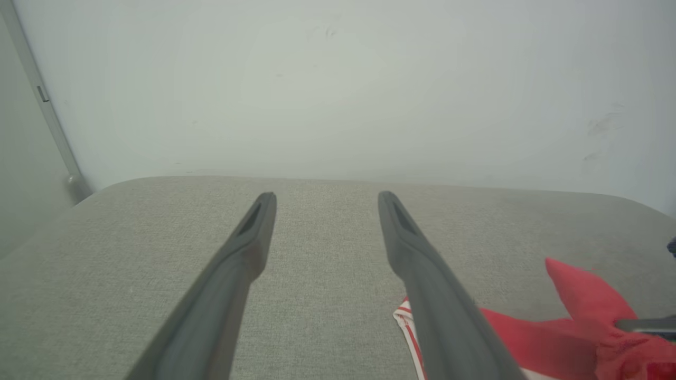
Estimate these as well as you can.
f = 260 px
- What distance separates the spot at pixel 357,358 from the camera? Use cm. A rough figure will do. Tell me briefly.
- About 21 cm.
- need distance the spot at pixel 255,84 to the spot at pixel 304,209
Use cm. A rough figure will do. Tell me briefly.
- 35 cm
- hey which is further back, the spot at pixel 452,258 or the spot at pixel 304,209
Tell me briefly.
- Looks like the spot at pixel 304,209.
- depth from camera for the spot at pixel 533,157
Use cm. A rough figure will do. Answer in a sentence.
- I'd say 69 cm.
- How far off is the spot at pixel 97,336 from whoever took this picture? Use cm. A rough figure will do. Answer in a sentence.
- Its depth is about 20 cm.
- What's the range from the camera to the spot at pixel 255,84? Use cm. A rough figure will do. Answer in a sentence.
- That's 58 cm.
